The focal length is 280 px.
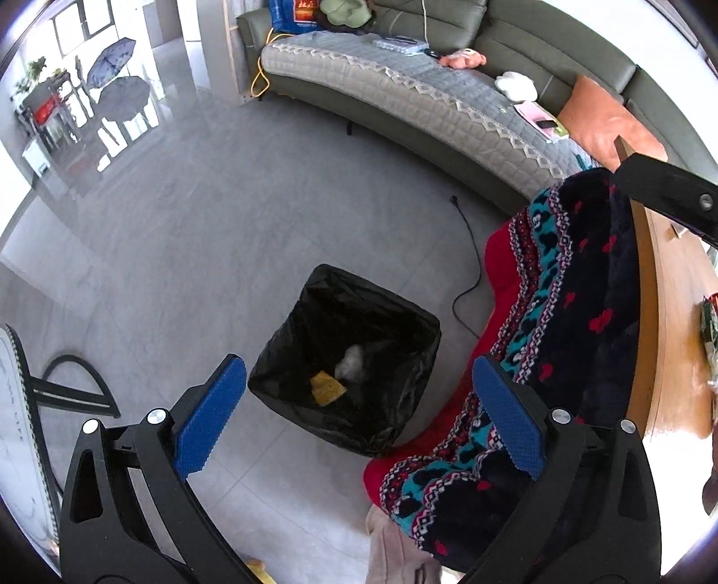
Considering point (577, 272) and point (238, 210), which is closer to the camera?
point (577, 272)

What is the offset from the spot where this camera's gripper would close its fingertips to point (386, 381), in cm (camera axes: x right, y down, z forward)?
(6.5, 20.4, 54.7)

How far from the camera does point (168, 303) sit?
0.770 metres

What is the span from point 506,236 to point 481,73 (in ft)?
2.626

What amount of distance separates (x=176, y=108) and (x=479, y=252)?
205.6cm

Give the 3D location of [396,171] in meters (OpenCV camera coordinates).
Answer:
(0.150, -0.486, 1.088)

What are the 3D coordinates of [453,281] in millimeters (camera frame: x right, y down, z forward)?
(314, -20, 902)

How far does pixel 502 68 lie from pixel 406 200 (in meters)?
0.805

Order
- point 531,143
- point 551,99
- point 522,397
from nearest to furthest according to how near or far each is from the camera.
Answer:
point 522,397, point 531,143, point 551,99

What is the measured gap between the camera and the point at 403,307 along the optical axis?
599 millimetres

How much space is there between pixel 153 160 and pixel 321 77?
3.240ft

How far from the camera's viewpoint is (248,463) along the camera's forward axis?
0.604 m

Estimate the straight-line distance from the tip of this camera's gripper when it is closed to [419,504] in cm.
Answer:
34.8

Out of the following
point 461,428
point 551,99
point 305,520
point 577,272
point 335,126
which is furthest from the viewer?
point 335,126

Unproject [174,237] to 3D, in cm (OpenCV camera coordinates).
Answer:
(-71.0, -18.8, 87.3)

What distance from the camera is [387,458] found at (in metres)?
0.521

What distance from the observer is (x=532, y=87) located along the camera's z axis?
2.468ft

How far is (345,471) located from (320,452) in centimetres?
8.6

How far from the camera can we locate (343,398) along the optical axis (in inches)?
26.38

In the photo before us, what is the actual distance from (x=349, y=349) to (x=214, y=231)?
0.649 metres

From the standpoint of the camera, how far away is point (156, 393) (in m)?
0.644

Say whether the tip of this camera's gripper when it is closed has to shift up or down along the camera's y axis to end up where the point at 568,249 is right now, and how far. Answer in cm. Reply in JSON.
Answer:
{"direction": "up", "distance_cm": 11.7}

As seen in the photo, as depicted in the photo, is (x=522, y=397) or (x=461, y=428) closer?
(x=522, y=397)

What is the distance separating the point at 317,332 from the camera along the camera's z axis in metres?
0.678

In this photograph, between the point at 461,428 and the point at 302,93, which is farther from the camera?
the point at 302,93

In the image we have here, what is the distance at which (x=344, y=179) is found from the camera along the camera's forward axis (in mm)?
1046

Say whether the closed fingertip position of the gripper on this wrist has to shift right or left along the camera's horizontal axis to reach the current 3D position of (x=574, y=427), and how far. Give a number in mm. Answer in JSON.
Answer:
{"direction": "right", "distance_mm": 59}
